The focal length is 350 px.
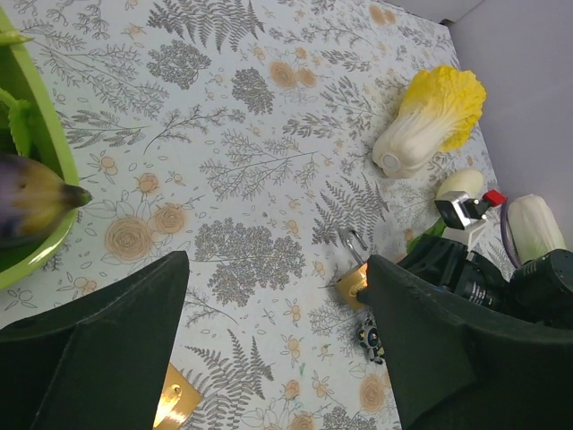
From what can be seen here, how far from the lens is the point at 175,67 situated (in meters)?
0.373

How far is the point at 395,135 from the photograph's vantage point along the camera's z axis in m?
0.474

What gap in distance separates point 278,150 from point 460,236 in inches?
9.27

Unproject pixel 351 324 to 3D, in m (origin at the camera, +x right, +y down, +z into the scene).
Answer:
(0.086, 0.128, 0.422)

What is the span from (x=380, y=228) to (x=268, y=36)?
300 millimetres

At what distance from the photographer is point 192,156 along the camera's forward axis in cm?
36.1

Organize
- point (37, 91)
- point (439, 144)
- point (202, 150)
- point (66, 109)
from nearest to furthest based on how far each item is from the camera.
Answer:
point (37, 91) < point (66, 109) < point (202, 150) < point (439, 144)

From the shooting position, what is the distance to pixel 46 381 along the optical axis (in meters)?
0.060

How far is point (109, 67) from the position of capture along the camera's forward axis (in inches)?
13.19

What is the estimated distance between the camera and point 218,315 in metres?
0.336

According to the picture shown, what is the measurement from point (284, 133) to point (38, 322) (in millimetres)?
386

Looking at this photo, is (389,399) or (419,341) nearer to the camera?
(419,341)

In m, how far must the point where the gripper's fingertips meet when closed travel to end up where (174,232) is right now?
0.207

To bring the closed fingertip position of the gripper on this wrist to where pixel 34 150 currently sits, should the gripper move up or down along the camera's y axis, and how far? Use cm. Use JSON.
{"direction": "up", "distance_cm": 6.4}

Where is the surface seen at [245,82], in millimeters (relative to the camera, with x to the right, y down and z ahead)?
(-41, -163, 421)

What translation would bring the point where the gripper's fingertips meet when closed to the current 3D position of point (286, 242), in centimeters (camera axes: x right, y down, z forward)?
(0.9, 0.9, 24.9)

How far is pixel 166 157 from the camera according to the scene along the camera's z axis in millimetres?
345

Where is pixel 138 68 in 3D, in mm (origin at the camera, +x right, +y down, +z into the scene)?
(-142, -150, 350)

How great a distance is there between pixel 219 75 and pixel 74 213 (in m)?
0.251

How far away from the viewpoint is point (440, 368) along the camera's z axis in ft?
0.268

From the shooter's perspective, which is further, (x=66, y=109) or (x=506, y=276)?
(x=506, y=276)

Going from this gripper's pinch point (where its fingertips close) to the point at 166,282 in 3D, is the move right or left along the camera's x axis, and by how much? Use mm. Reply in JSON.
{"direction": "left", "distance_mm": 38}

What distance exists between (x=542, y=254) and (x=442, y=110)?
1.214 ft

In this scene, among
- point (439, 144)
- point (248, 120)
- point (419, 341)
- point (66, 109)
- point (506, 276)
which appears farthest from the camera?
point (506, 276)

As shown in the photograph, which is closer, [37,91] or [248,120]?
[37,91]

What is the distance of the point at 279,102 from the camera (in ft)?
1.455

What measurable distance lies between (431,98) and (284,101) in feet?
0.740
